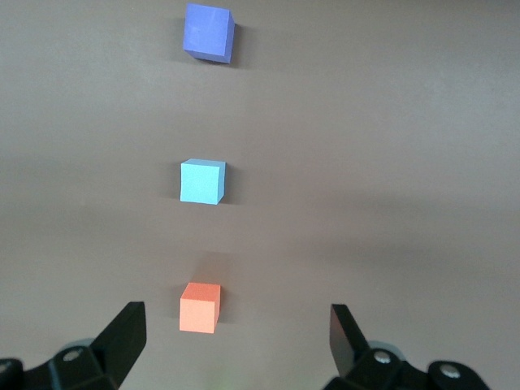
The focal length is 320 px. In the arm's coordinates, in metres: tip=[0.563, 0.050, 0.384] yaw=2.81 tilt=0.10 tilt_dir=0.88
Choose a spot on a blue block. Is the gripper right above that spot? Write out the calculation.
Blue block: pixel (210, 24)
Spot straight below the gripper: (261, 183)
Gap right in the image ≈ -0.067 m
Gap up in the image ≈ 0.234 m
Image right, in the arm's axes = (cos(yaw), sin(yaw)) = (cos(2.81), sin(2.81)) = (-0.946, 0.326)
Image up, in the arm's axes = (-sin(yaw), cos(yaw)) = (-0.326, -0.946)
Move = gap right × image right + gap up × image up = -0.067 × (-0.946, 0.326) + 0.234 × (-0.326, -0.946) = (-0.013, -0.243) m
Target = tip + move = (0.563, 0.050) + (-0.013, -0.243) = (0.550, -0.193) m
Length of the move = √((-0.013)² + (-0.243)²) = 0.243 m
Lined up (within 0.02 m)? 0.243 ≥ 0.02, so no
